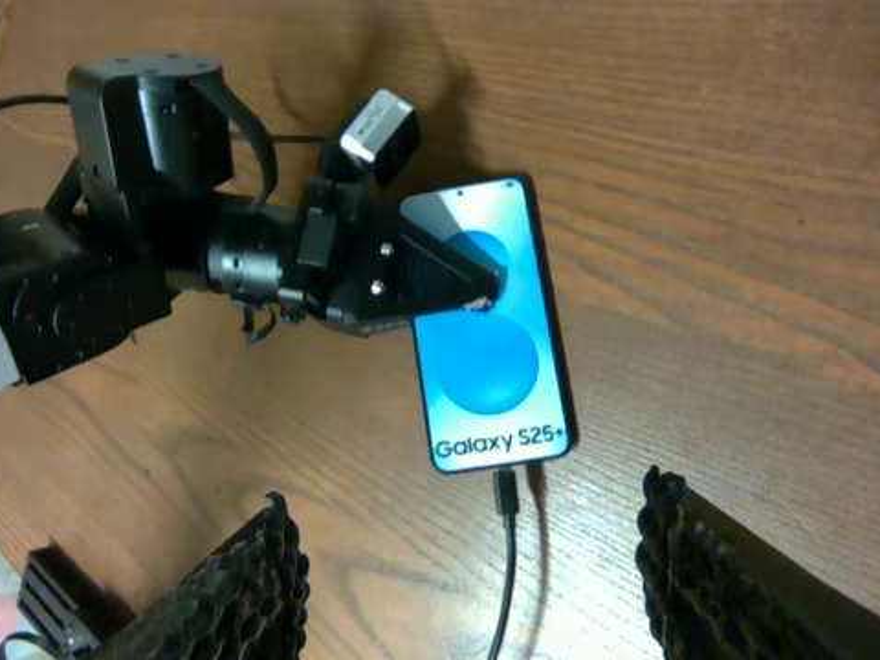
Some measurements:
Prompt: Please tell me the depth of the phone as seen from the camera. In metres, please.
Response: 0.329 m.

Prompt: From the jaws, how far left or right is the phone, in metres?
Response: Right: 0.020 m.

